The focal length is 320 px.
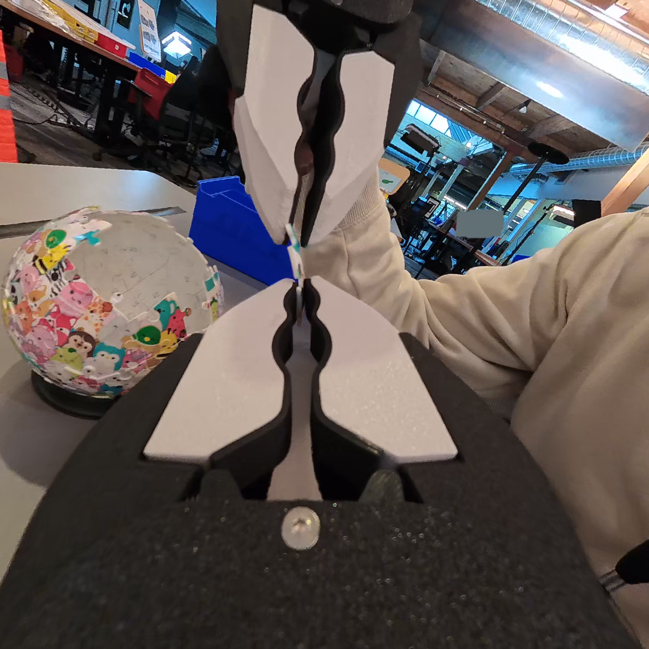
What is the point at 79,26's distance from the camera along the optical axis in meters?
2.00

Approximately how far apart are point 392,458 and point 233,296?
40.7 cm

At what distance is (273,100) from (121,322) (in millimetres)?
130

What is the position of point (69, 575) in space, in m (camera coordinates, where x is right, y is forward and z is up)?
(-0.035, 0.044, -0.034)

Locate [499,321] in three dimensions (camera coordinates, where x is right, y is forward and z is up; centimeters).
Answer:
(18.2, 35.3, 0.5)

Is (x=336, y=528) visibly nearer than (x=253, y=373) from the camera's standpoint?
Yes

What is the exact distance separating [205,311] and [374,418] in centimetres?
15.9

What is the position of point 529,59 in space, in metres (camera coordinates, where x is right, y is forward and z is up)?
(2.020, 3.170, 2.652)

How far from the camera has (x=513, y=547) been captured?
0.06 meters

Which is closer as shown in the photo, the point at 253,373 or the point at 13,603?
the point at 13,603

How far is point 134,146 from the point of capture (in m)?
2.79

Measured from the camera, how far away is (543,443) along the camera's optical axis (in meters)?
0.37

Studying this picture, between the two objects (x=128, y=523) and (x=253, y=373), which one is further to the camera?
(x=253, y=373)

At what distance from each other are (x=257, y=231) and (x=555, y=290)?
1.236 feet

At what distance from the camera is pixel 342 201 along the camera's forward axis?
5.08 inches

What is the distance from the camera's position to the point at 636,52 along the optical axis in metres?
2.74

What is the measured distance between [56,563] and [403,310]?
336 mm

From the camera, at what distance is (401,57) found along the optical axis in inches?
5.54

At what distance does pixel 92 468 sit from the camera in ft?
0.20

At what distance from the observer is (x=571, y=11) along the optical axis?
271.2 cm
